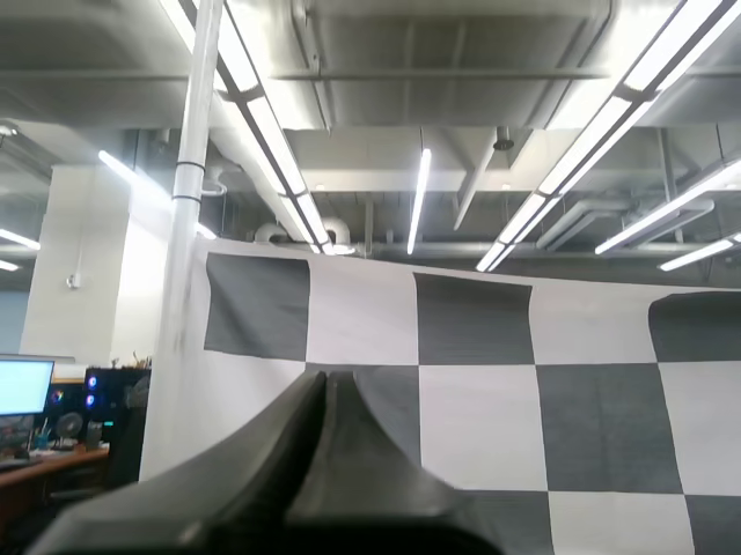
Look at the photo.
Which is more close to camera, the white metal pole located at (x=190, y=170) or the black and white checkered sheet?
Pretty sure it's the black and white checkered sheet.
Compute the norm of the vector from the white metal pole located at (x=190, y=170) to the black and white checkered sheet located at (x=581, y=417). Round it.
Just about 0.66 metres.
